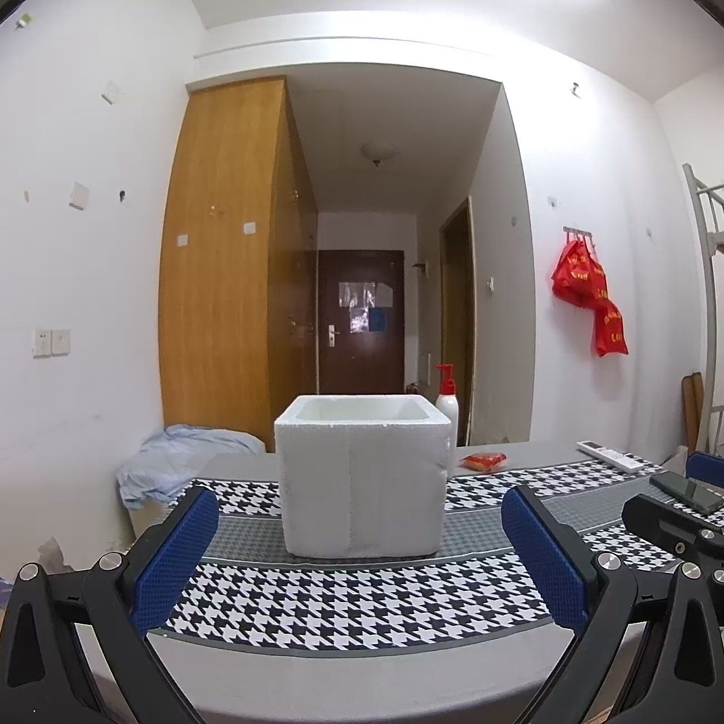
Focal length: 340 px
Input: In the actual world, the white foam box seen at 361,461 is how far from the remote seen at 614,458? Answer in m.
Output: 0.563
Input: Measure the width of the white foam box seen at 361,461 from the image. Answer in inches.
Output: 6.8
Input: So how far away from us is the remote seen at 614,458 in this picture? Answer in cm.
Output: 54.6
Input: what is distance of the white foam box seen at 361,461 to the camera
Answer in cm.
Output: 33.6
